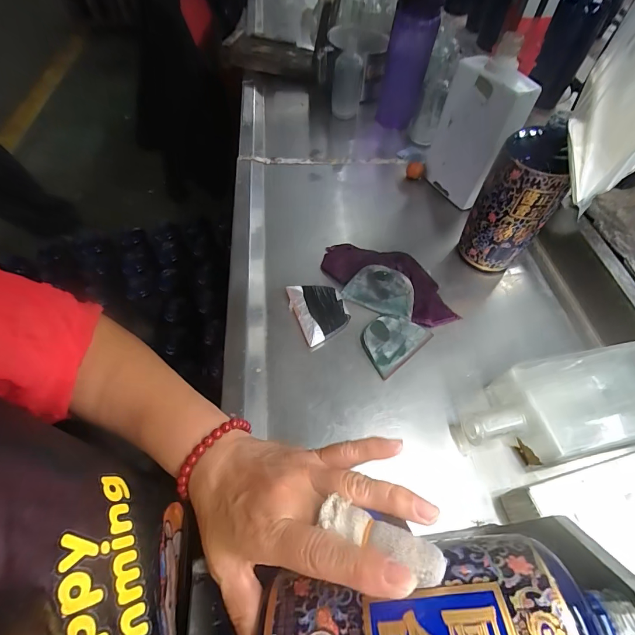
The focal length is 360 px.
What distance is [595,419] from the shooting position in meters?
0.332

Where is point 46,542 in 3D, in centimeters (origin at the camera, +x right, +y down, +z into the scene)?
(-13.7, 11.4, 18.5)

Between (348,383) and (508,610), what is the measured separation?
22.7cm

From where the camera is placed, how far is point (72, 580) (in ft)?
0.621

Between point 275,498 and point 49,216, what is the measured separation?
1.467 metres

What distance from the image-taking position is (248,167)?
1.935 ft

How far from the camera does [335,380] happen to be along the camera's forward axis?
1.249ft

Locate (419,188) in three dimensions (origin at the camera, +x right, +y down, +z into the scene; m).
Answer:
(0.168, -0.212, 0.586)

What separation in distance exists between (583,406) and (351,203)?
0.389m

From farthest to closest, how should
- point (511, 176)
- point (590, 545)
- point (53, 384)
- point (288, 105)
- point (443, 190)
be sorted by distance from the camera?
point (288, 105)
point (443, 190)
point (511, 176)
point (53, 384)
point (590, 545)

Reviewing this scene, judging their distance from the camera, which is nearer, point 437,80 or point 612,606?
point 612,606

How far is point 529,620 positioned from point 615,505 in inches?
7.31

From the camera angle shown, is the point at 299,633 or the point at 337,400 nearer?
the point at 299,633

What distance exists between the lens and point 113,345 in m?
0.317

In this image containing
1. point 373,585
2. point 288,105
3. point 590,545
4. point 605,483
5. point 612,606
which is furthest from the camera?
point 288,105

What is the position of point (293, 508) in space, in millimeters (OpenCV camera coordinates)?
(-14, 108, 206)

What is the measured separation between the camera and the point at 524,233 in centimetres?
42.0

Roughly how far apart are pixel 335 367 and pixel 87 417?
23.1 cm

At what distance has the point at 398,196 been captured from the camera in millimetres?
589

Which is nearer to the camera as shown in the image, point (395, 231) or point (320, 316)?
point (320, 316)

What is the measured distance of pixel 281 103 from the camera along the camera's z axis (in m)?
0.728

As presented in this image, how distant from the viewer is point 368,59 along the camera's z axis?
672mm

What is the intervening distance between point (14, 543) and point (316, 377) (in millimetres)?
258
